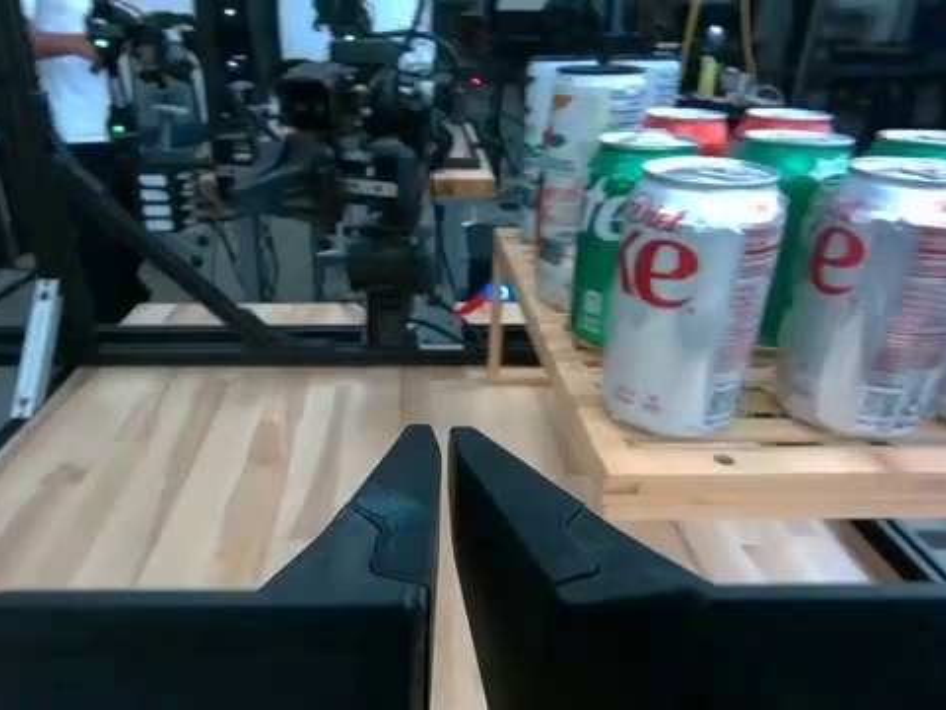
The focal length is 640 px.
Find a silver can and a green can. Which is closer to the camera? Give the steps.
Silver can: pixel (598, 97), depth ≈ 38.3 cm
Green can: pixel (627, 146), depth ≈ 33.2 cm
Comparison: 33.2 < 38.3
Closer to the camera: green can
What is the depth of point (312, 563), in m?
0.063
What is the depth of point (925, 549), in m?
0.435
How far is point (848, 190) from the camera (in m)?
0.273
